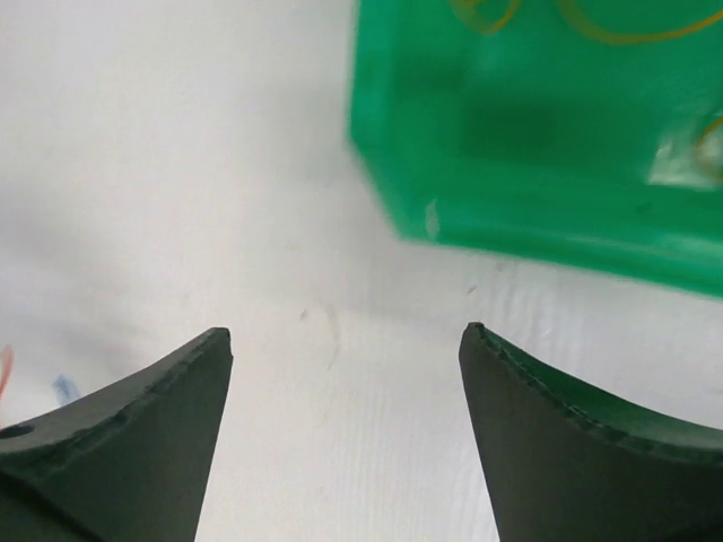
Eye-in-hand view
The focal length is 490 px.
Pixel (235, 120) is at a depth of 227mm.
Pixel (336, 383) sits 255mm from the camera.
Between pixel (501, 110) and pixel (525, 382), the lens is nearest to pixel (525, 382).
From the look of it, pixel (668, 136) is 161mm from the camera.
A straight line from pixel (501, 110) to pixel (668, 136) would be 54mm long.
Measured from the camera, pixel (249, 223) is 243mm away.
